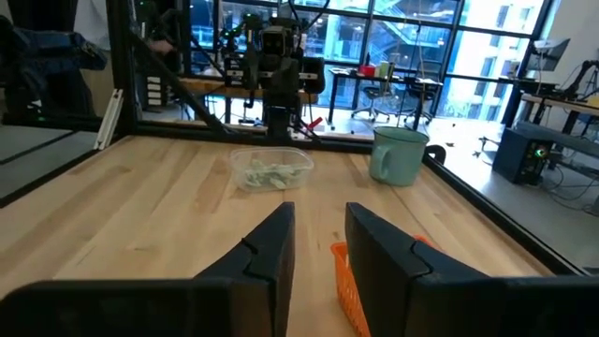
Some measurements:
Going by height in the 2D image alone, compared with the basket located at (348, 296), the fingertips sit higher.
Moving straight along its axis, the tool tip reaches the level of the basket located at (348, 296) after 0.123m.
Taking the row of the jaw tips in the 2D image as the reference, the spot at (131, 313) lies below it.
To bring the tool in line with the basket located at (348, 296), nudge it right.
